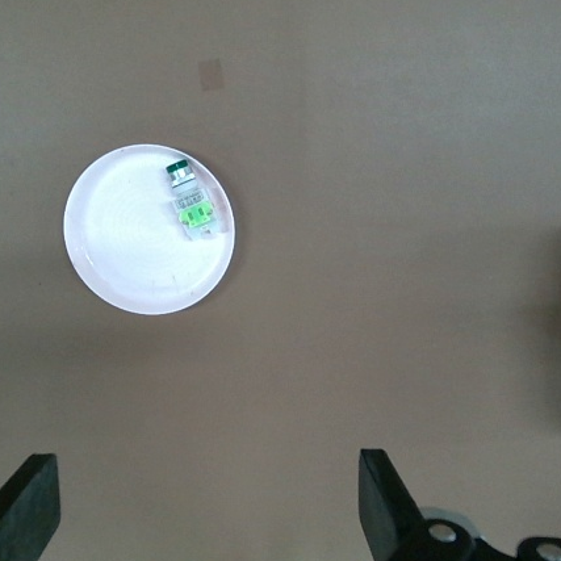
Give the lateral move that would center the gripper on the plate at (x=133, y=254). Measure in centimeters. 11.4 centimeters to the left.
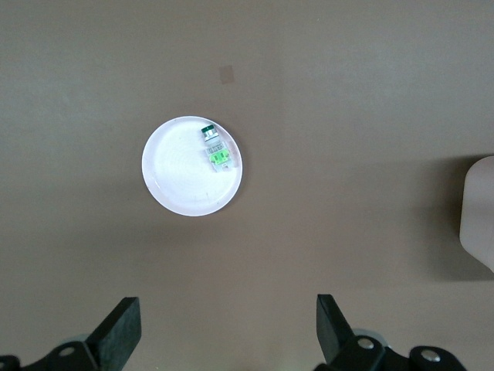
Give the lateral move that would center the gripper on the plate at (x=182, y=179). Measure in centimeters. 11.7 centimeters to the left.
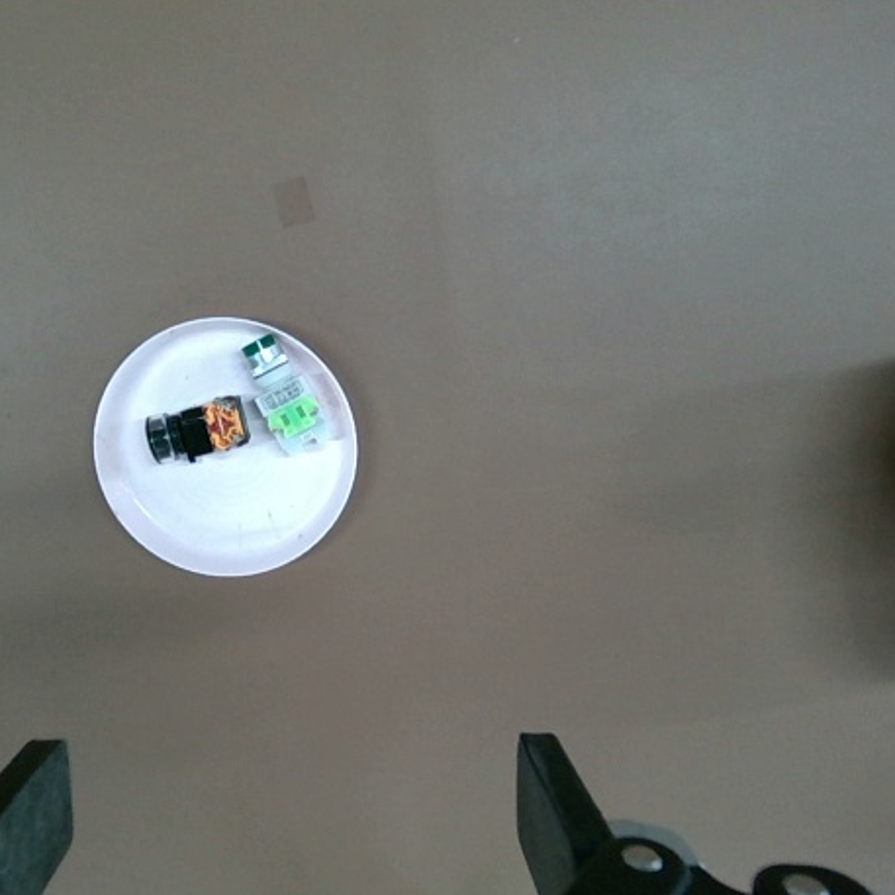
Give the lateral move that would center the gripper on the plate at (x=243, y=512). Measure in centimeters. 6.5 centimeters to the left.
